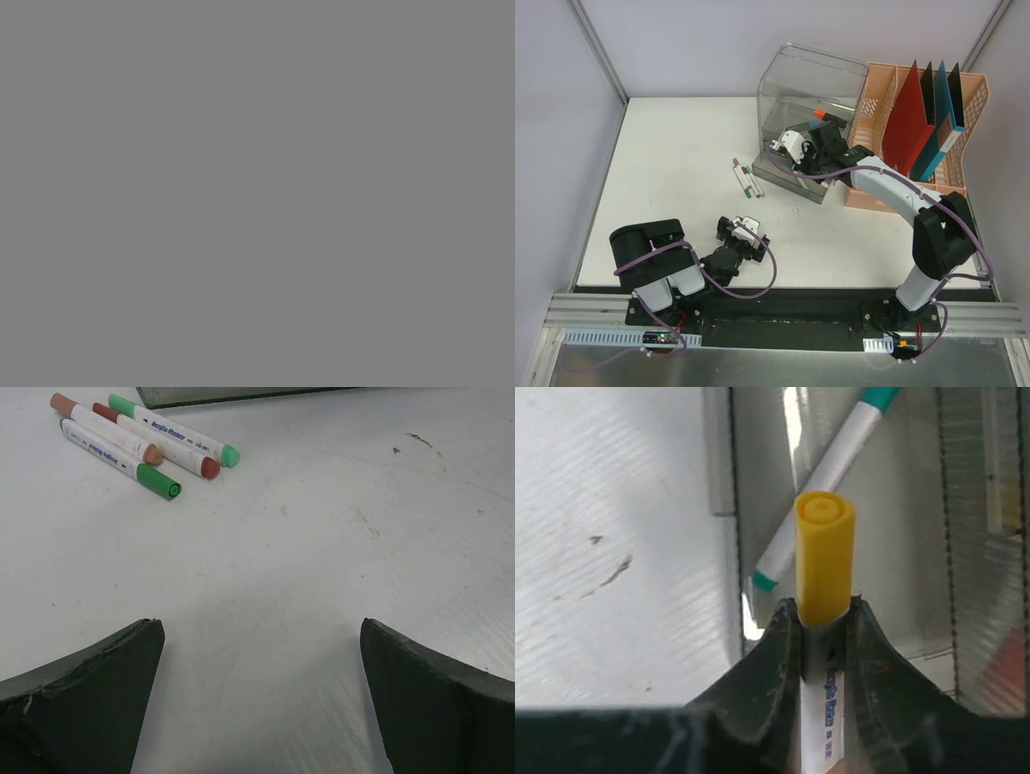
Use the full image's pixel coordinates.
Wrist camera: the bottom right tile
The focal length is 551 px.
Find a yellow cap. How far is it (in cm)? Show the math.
Position in the image: (822, 554)
Opposite edges: (795, 559), (852, 559)
Size in the image = 852 - 795 = 57 px
Real size ~ 1.2 cm
Distance = focal length * real size / size in the image = 551 * 1.2 / 57 = 11.6 cm
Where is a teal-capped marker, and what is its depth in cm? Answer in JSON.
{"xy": [838, 464], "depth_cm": 23.5}
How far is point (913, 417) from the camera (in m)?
0.259
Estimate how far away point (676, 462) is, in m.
0.235
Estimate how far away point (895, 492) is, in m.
0.265
